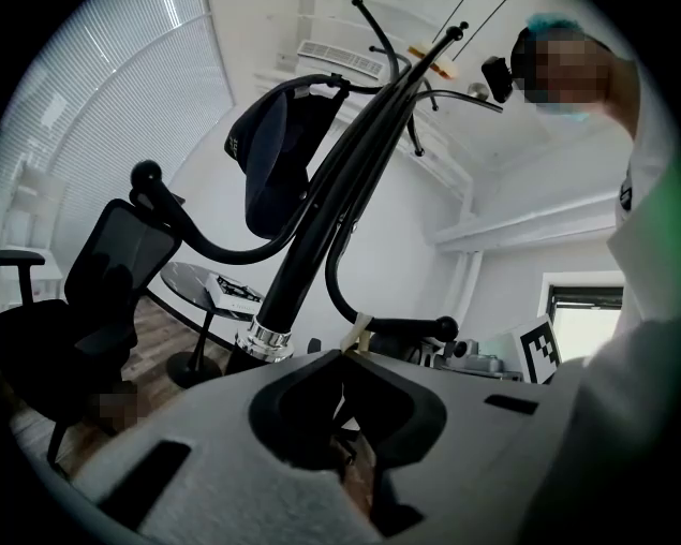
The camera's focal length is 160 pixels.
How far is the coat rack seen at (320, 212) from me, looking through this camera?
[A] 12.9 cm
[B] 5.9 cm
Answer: [A] 12.9 cm
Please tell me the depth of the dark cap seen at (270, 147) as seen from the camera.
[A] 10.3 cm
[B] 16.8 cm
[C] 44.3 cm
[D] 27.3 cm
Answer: [A] 10.3 cm
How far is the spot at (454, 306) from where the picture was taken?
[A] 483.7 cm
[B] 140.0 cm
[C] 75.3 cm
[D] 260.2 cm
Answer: [B] 140.0 cm
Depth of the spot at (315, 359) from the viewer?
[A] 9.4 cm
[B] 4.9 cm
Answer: [A] 9.4 cm
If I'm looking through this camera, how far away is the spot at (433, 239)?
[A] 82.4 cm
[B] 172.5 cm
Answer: [B] 172.5 cm
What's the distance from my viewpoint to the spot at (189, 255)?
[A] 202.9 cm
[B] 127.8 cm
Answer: [B] 127.8 cm
